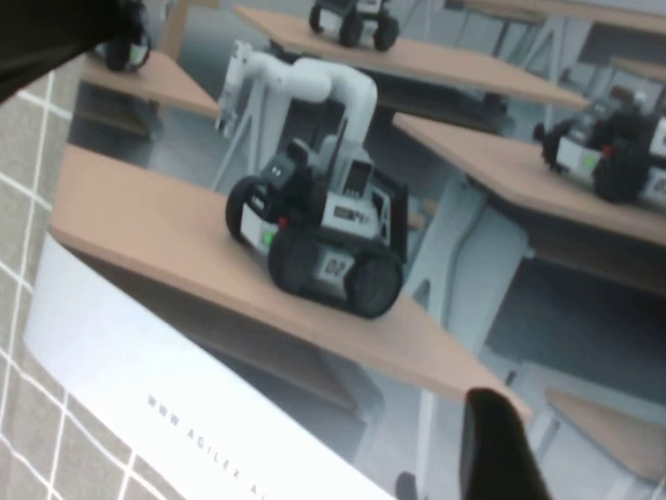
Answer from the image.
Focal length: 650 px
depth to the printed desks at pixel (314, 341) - 19.0 cm
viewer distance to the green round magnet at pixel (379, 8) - not in view
